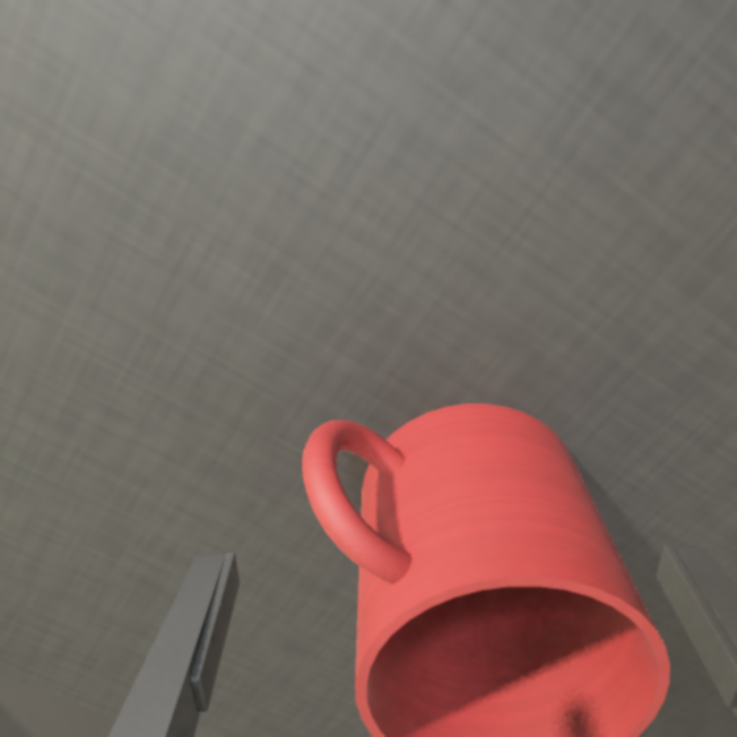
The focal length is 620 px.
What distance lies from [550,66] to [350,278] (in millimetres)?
87

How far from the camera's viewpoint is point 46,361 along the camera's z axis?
22.2 cm

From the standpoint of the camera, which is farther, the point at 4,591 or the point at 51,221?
the point at 4,591

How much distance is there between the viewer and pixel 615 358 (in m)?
0.219

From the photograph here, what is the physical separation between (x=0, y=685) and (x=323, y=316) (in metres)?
0.256

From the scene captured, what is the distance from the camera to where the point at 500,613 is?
242 millimetres

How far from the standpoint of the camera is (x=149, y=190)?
0.640 ft

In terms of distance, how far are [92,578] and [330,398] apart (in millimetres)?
140

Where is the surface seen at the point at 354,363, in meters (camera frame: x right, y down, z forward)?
(-0.005, -0.002, 0.221)

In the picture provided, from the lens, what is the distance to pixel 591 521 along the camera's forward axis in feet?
0.604

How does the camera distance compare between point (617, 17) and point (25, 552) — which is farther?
point (25, 552)

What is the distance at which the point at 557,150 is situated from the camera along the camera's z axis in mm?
188

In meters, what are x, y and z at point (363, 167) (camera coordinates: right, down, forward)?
(-0.001, -0.062, 0.191)

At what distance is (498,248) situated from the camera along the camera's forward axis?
0.663ft

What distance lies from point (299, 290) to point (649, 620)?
0.142 m

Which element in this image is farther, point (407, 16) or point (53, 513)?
point (53, 513)

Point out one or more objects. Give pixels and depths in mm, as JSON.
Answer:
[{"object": "mug", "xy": [471, 534], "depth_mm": 167}]

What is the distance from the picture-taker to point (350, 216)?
0.650 feet
